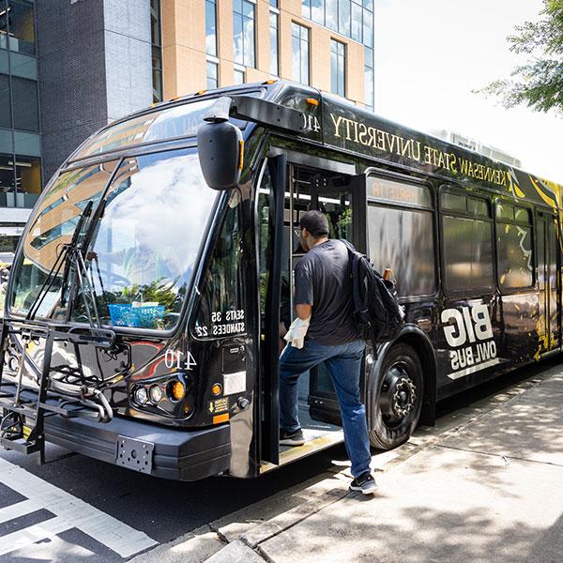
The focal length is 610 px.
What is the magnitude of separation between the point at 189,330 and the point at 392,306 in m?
1.49

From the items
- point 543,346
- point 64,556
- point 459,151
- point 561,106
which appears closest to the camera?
point 64,556

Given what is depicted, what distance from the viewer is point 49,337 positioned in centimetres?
387

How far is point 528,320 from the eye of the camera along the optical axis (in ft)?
26.2

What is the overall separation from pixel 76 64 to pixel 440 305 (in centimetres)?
2193

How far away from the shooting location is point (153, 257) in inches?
154

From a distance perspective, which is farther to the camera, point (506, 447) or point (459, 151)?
point (459, 151)

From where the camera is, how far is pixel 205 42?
997 inches

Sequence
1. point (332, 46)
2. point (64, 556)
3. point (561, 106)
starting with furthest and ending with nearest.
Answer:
point (332, 46)
point (561, 106)
point (64, 556)

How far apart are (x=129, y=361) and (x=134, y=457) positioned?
1.91ft

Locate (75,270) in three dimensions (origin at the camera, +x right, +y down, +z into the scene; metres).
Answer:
(-1.40, -0.07, 4.13)

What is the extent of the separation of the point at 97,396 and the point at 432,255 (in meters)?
3.50

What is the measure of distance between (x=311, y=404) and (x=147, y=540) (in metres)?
1.81

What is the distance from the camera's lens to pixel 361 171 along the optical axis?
4.93m

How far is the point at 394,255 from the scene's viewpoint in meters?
5.33

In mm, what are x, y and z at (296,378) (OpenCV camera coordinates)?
(105, 704, 4406)

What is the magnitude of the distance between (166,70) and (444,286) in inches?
834

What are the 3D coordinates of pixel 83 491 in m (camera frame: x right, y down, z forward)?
(-1.46, 1.55, 4.50)

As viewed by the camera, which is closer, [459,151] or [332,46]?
[459,151]

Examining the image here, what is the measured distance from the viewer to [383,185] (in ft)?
17.1

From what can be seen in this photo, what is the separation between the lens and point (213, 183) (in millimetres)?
3385

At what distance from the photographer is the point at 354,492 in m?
4.25

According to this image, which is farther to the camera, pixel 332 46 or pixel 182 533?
pixel 332 46
